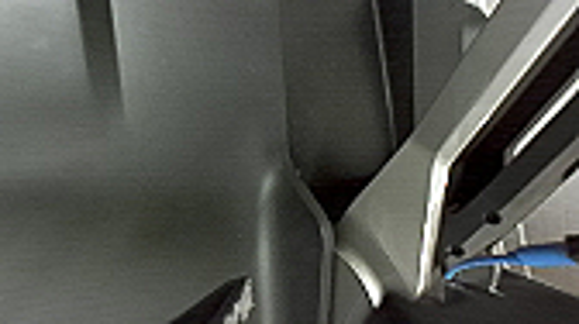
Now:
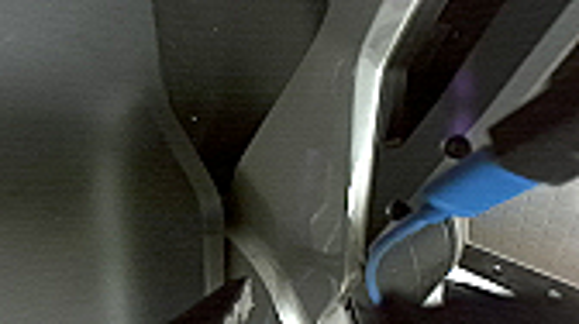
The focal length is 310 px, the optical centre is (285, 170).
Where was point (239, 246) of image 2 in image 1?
[342, 255]
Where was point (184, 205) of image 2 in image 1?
[309, 230]
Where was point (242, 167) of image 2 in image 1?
[343, 207]
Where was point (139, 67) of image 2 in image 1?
[279, 147]
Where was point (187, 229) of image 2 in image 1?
[311, 245]
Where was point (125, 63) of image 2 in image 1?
[273, 146]
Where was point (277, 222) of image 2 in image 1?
[367, 242]
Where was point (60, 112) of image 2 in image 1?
[243, 177]
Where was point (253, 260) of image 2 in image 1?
[352, 265]
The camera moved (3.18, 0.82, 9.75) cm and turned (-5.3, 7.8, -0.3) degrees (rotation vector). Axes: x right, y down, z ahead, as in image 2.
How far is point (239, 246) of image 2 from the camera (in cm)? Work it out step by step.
Match in image 1: (342, 255)
Lens distortion: small
With the camera's turn undone = (342, 255) rotated by (5.3, -7.8, 0.3) degrees = (298, 224)
Parallax in x = 298 - 239 = 59 px
Pixels from centre = 298 - 285 = 13 px
Depth = (focal length * move right - pixels from centre * move ahead) / parallax = (310 * 3.18 - 13 * 9.75) / 59 = (985.8 - 126.75) / 59 = 859.05 / 59 = 14.6 cm
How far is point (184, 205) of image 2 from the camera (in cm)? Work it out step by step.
Match in image 1: (309, 230)
Lens distortion: small
With the camera's turn undone = (309, 230) rotated by (5.3, -7.8, 0.3) degrees = (266, 201)
Parallax in x = 266 - 184 = 82 px
Pixels from centre = 266 - 285 = -19 px
Depth = (focal length * move right - pixels from centre * move ahead) / parallax = (310 * 3.18 - (-19) * 9.75) / 82 = (985.8 - (-185.25)) / 82 = 1171.05 / 82 = 14.3 cm
